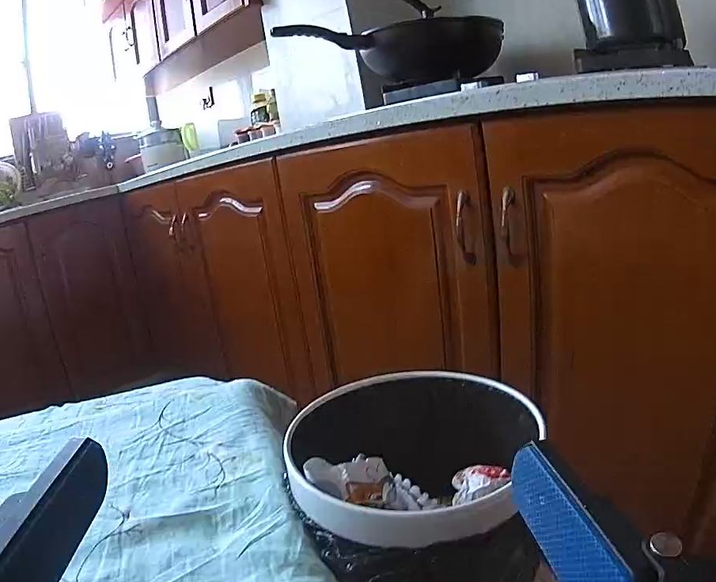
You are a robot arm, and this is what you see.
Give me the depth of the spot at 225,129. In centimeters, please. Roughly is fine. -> Approx. 159 cm
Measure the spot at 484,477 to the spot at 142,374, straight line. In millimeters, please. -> Approx. 1605 mm
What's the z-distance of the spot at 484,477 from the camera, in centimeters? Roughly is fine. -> Approx. 35 cm
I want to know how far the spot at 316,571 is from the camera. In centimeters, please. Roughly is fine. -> Approx. 27 cm
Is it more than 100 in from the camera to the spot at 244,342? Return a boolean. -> False
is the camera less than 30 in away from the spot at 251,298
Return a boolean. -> False
